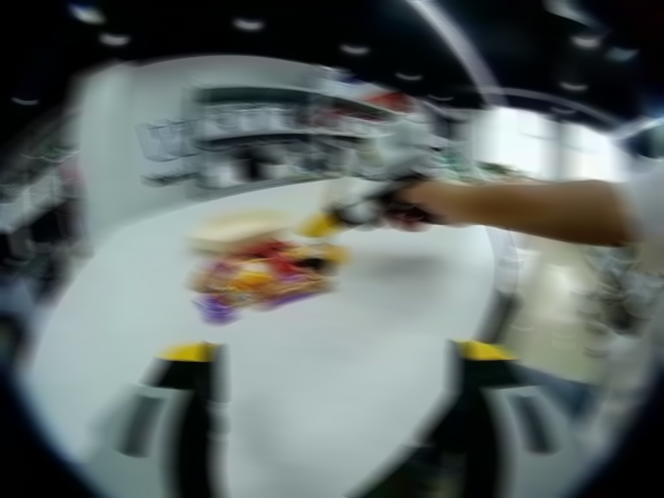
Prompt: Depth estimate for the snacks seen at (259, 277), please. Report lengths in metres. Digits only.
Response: 0.247

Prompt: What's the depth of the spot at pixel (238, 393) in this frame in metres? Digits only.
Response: 0.120

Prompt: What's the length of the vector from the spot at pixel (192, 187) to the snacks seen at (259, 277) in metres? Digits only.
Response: 2.704

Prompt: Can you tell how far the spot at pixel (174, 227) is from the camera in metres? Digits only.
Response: 0.525

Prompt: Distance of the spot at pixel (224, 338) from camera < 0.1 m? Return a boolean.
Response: False

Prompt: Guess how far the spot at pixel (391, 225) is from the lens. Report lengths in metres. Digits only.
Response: 0.465

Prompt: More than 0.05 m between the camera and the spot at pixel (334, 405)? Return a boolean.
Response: True

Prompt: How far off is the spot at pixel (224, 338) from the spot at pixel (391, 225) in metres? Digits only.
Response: 0.393

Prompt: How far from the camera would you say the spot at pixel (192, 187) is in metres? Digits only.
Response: 2.203

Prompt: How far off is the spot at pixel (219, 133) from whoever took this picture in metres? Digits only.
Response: 1.714

